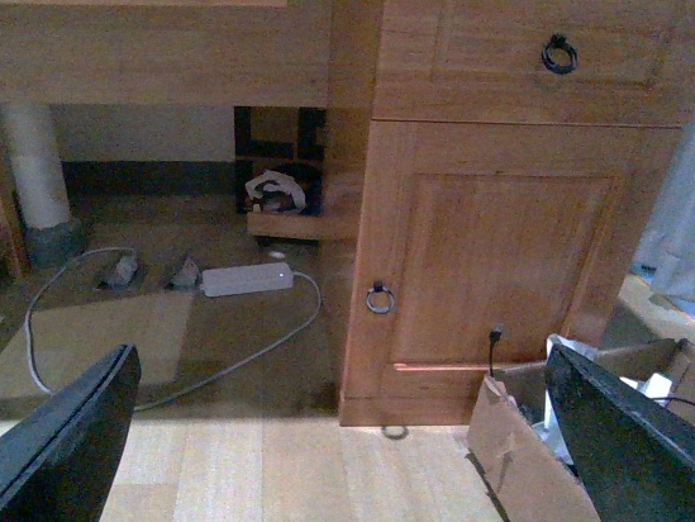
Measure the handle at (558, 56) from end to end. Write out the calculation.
Physical size ≈ 4.1 cm
Opposite edges: (548, 44), (571, 71)
Size in pixels = sqrt((571 - 548)^2 + (71 - 44)^2) = 35 px
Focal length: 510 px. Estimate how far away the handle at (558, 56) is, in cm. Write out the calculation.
Depth = focal length * physical size / size in pixels = 510 * 4.1 / 35 = 59.7 cm
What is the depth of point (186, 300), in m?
1.100
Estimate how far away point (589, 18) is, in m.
0.557
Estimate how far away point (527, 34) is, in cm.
56.3
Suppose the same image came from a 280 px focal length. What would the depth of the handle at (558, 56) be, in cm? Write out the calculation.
Depth = focal length * physical size / size in pixels = 280 * 4.1 / 35 = 32.8 cm
